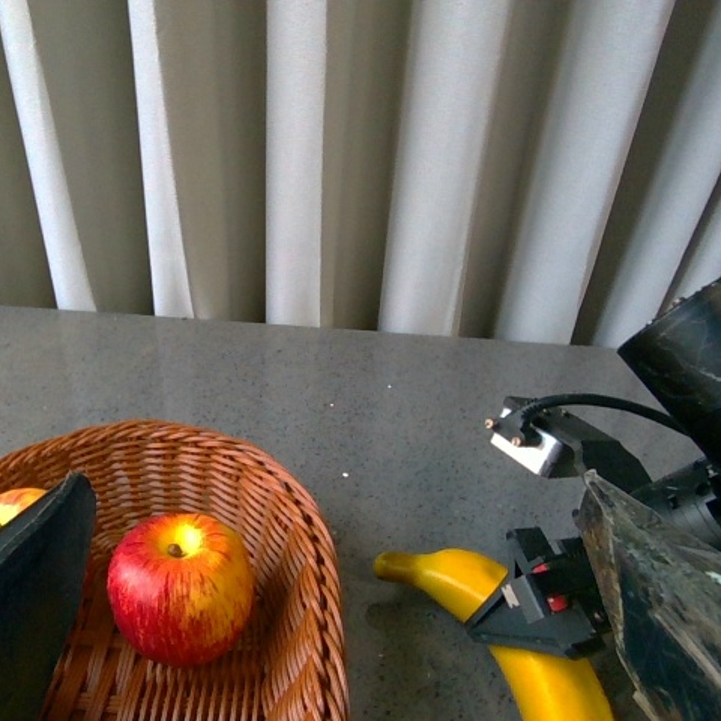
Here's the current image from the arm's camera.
The horizontal offset in the image from the tool tip to the banana is 12 cm right.
For a straight-on approach to the apple seen at <179, 570>, shift the end effector 6 cm left and 16 cm down.
The side-to-side move that centers the gripper on the wicker basket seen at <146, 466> is 10 cm left.
Counting only the direction the gripper points, the wicker basket is ahead of the jaw tips by 24 cm.
